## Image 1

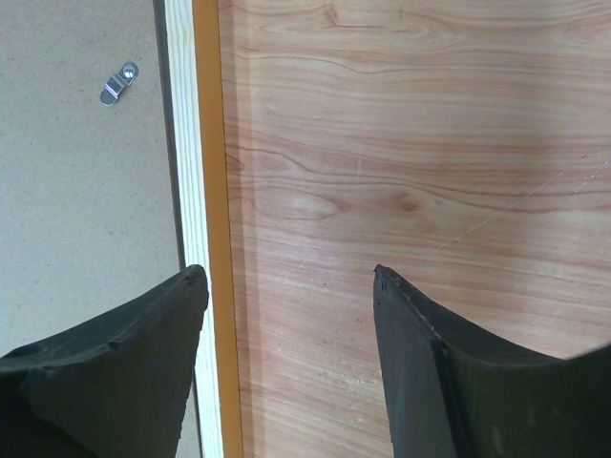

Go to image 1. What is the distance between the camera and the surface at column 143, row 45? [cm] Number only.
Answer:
19.6
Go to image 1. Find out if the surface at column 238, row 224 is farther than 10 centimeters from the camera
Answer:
yep
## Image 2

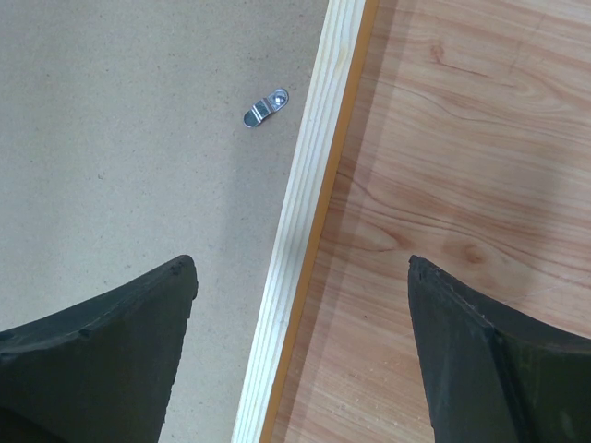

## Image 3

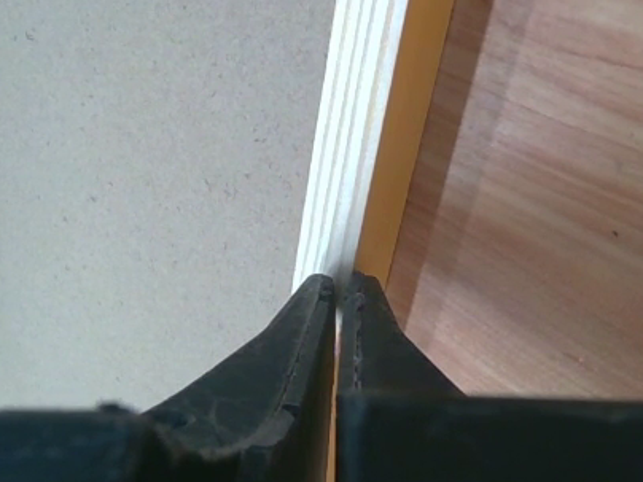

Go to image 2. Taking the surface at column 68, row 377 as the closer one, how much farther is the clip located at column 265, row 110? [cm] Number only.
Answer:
9.8
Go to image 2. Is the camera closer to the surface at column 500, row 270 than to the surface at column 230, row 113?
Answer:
yep
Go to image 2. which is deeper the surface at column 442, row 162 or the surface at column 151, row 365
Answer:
surface at column 442, row 162
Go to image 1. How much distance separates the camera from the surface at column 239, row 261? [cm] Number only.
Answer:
21.3
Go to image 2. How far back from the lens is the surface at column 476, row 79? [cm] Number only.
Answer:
15.2
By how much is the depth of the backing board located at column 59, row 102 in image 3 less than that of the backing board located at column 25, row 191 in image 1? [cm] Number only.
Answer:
4.1
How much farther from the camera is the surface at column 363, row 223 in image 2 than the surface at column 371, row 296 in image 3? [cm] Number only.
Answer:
5.1
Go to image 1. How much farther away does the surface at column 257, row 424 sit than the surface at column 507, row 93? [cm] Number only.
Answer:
8.4
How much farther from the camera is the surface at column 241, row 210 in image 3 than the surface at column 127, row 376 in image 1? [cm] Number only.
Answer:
10.1
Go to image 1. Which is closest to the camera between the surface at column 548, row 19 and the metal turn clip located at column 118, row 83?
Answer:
surface at column 548, row 19
